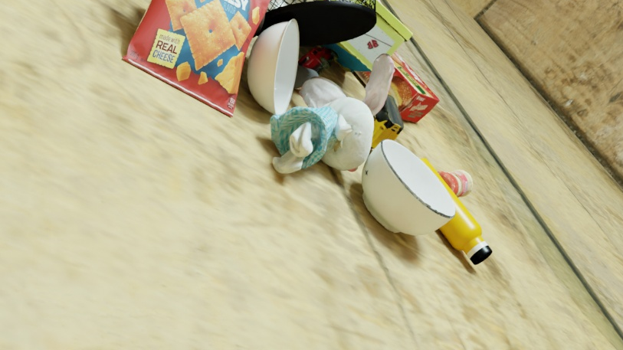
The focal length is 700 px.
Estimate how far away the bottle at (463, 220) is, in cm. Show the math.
Opposite edges: (421, 159), (492, 252)
Actual span ≈ 14.8 cm
Apparent span = √((492 − 421)² + (252 − 159)²) = 117 px
Depth = focal length × actual span ÷ apparent span = 700 × 14.8 ÷ 117 = 88.5 cm
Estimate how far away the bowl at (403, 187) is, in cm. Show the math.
Opposite edges: (371, 151), (439, 228)
Actual span ≈ 11.5 cm
Apparent span = √((439 − 371)² + (228 − 151)²) = 103 px
Depth = focal length × actual span ÷ apparent span = 700 × 11.5 ÷ 103 = 78.2 cm
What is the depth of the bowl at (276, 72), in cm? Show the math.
Opposite edges: (284, 21), (272, 113)
Actual span ≈ 10.2 cm
Apparent span = √((284 − 272)² + (113 − 21)²) = 93 px
Depth = focal length × actual span ÷ apparent span = 700 × 10.2 ÷ 93 = 76.8 cm
